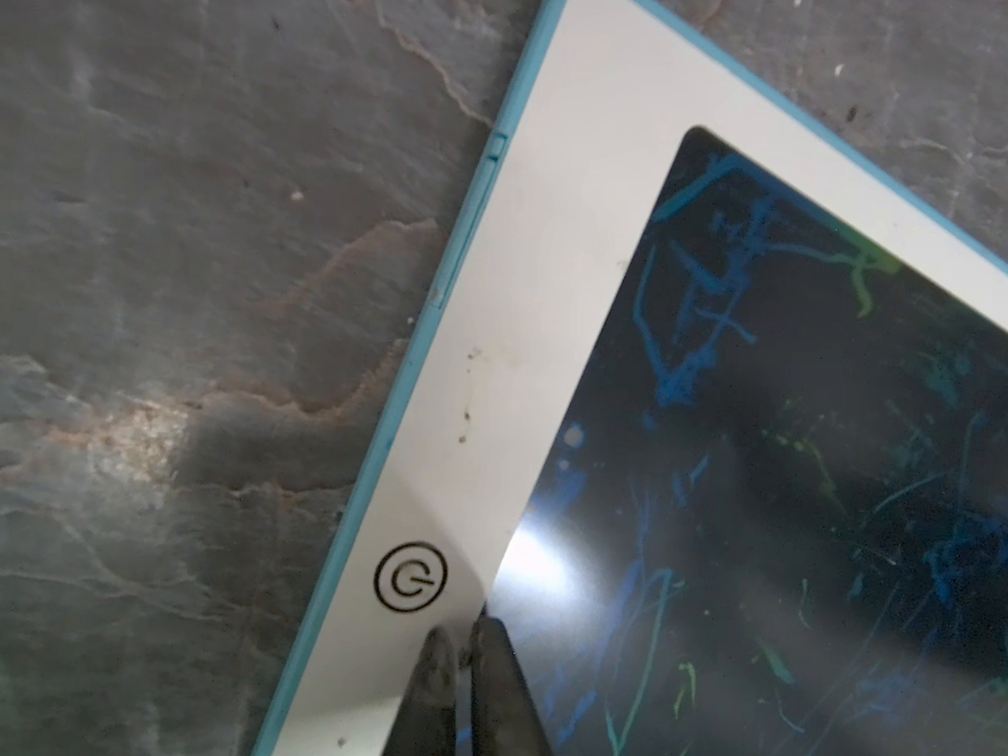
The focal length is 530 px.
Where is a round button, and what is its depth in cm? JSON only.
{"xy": [410, 580], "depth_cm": 9.1}
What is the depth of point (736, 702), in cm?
11.7
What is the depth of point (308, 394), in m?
0.084
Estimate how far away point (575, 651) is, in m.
0.103
